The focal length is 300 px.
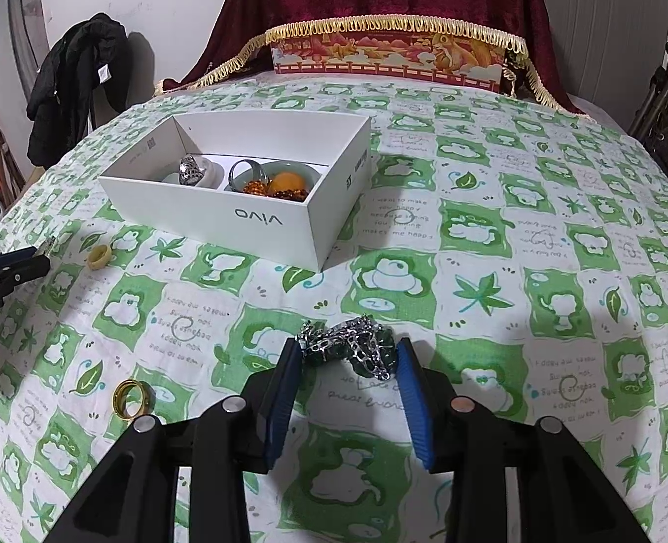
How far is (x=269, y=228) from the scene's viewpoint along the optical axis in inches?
5.53

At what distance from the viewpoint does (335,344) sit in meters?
0.12

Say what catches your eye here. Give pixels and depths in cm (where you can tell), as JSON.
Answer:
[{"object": "silver chain", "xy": [353, 347]}, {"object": "white box", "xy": [252, 216], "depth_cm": 13.8}, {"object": "red box", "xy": [389, 56], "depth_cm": 38.6}, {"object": "green-and-white patterned cloth", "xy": [497, 256], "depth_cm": 14.9}, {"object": "gold ring", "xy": [128, 397]}]

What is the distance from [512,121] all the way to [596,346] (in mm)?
273

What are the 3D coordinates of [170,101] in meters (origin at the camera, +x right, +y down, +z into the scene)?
(-0.295, -0.303, 0.420)

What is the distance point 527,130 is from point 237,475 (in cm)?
36.9

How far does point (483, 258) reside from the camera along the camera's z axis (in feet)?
0.49

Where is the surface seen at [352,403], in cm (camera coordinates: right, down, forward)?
(0.7, 5.2, 11.1)

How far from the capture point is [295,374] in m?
0.11

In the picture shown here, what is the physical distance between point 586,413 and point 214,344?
0.18 m

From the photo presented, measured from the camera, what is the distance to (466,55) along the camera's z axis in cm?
33.6

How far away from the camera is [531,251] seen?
0.15 meters

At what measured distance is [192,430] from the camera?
2.79 inches

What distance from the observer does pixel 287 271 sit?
0.16 metres

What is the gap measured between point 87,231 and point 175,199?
13.1 centimetres

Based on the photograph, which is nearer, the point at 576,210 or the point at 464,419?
the point at 464,419

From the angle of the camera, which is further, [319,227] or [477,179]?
[477,179]

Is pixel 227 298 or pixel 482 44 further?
pixel 482 44
